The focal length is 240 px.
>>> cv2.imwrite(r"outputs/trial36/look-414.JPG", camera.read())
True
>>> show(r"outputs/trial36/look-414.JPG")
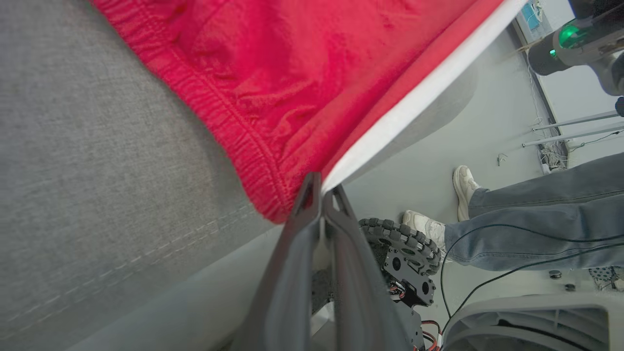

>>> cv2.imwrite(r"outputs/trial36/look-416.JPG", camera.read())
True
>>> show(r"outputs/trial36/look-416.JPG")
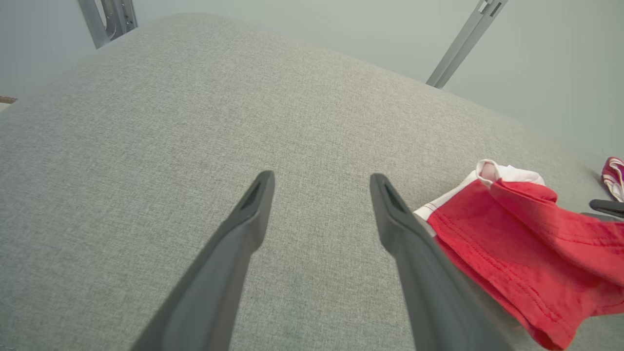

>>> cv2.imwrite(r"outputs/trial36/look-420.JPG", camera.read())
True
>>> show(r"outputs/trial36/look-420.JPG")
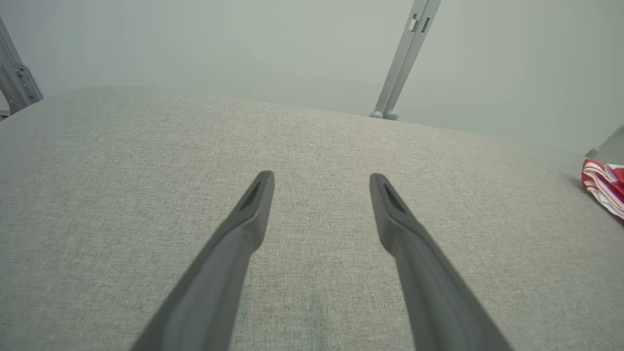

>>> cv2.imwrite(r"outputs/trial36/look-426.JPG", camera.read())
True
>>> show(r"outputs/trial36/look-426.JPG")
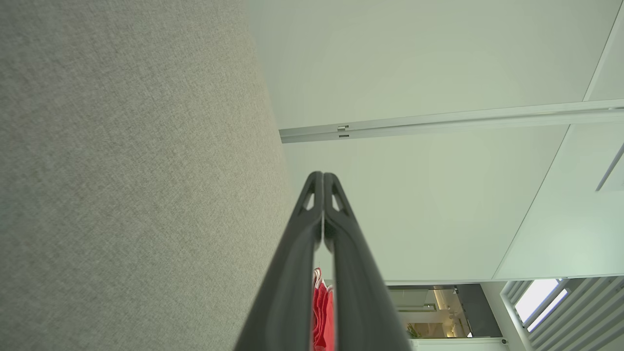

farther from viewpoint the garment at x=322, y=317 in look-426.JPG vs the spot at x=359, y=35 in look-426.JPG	The spot at x=359, y=35 in look-426.JPG.
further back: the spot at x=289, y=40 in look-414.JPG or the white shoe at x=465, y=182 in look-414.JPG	The white shoe at x=465, y=182 in look-414.JPG.
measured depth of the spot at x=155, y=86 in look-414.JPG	12.0 cm.
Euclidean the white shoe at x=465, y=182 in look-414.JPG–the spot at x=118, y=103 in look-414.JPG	104.9 cm.
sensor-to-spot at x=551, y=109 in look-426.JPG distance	66.4 cm.
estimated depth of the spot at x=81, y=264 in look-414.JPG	10.0 cm.
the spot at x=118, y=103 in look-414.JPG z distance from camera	10.9 cm.
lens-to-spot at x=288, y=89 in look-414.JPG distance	14.2 cm.
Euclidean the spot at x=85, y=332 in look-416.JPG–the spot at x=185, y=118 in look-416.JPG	17.5 cm.
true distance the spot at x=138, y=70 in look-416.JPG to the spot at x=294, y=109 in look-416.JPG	18.0 cm.
